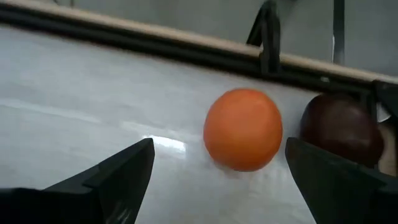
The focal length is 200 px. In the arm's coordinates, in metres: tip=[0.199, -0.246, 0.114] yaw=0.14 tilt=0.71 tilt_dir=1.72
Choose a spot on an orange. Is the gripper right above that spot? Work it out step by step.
Orange: at (242, 128)
Going straight down, the gripper lands at: (211, 167)
Offset right in the picture ≈ 0.025 m
Offset up in the picture ≈ 0.027 m
Picture right, in the arm's axes = (cos(yaw), sin(yaw)) = (cos(0.14), sin(0.14)) = (0.990, 0.140)
Picture up, in the arm's axes = (-sin(yaw), cos(yaw)) = (-0.140, 0.990)
Move = offset right × picture right + offset up × picture up = 0.025 × (0.990, 0.140) + 0.027 × (-0.140, 0.990) = (0.021, 0.030) m
New position = tip + move = (0.199, -0.246) + (0.021, 0.030) = (0.220, -0.216) m
Distance to move = √(0.021² + 0.030²) = 0.037 m
Lined up (within 0.02 m)? 0.037 ≥ 0.02, so no
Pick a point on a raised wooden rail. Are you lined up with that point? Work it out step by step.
Raised wooden rail: at (187, 43)
Going straight down, the gripper lands at: (211, 167)
Offset right in the picture ≈ -0.029 m
Offset up in the picture ≈ 0.146 m
Picture right, in the arm's axes = (cos(yaw), sin(yaw)) = (cos(0.14), sin(0.14)) = (0.990, 0.140)
Picture up, in the arm's axes = (-sin(yaw), cos(yaw)) = (-0.140, 0.990)
Move = offset right × picture right + offset up × picture up = -0.029 × (0.990, 0.140) + 0.146 × (-0.140, 0.990) = (-0.049, 0.140) m
New position = tip + move = (0.199, -0.246) + (-0.049, 0.140) = (0.150, -0.106) m
Distance to move = √((-0.049)² + 0.140²) = 0.148 m
Lined up (within 0.02 m)? 0.148 ≥ 0.02, so no
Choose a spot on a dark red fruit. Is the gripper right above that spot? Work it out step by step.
Dark red fruit: at (342, 127)
Going straight down, the gripper lands at: (211, 167)
Offset right in the picture ≈ 0.118 m
Offset up in the picture ≈ 0.031 m
Picture right, in the arm's axes = (cos(yaw), sin(yaw)) = (cos(0.14), sin(0.14)) = (0.990, 0.140)
Picture up, in the arm's axes = (-sin(yaw), cos(yaw)) = (-0.140, 0.990)
Move = offset right × picture right + offset up × picture up = 0.118 × (0.990, 0.140) + 0.031 × (-0.140, 0.990) = (0.112, 0.047) m
New position = tip + move = (0.199, -0.246) + (0.112, 0.047) = (0.311, -0.199) m
Distance to move = √(0.112² + 0.047²) = 0.121 m
Lined up (within 0.02 m)? 0.121 ≥ 0.02, so no
